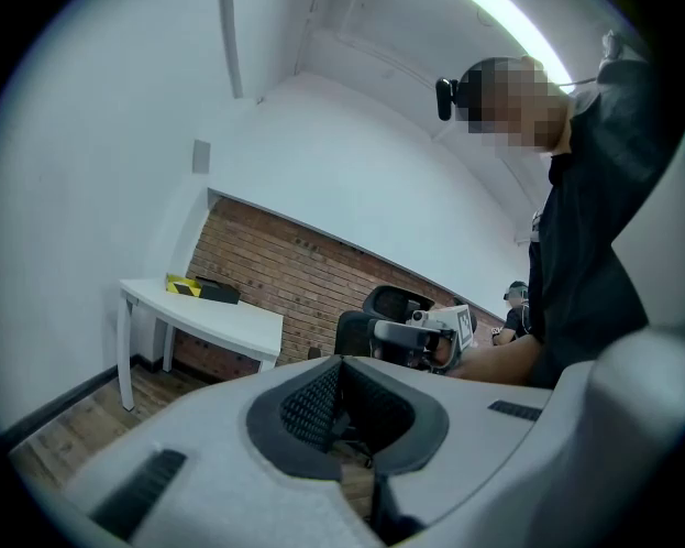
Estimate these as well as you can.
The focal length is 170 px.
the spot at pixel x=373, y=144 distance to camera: 1.310 m
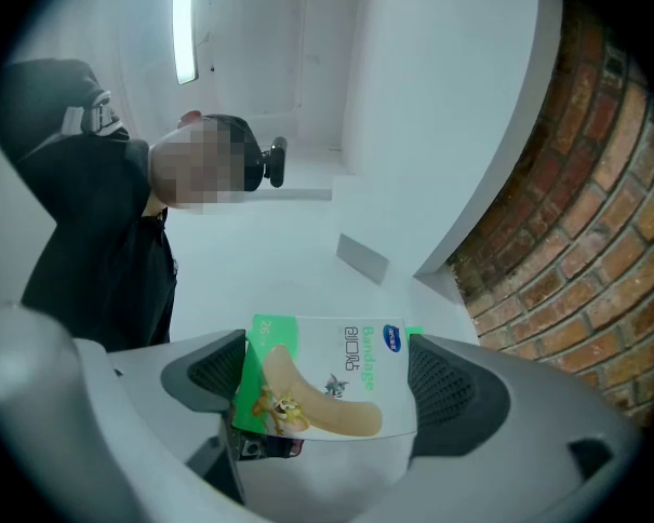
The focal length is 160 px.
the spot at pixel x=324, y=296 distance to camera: 0.637 m
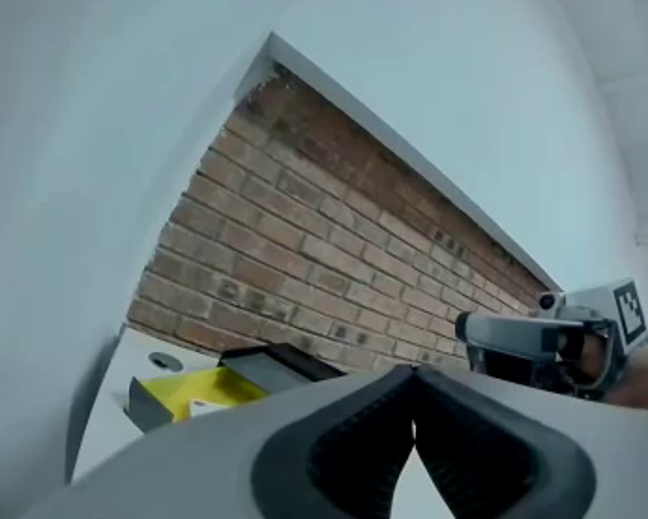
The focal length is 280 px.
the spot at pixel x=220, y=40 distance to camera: 0.428 m
